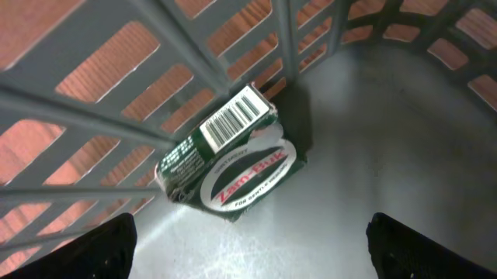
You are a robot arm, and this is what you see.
Sideways and up-down adjustment to point the claw at the black-and-white barcode?
left 0.1 cm, then up 3.6 cm
I'd like the distance from the camera to the green packet.
11.6 cm
How far forward must the end effector still travel before its fingertips draw even with the black-and-white barcode?
3.4 cm
Which way is the green packet from the fingertips, left or right, and how far?
left 0.5 cm
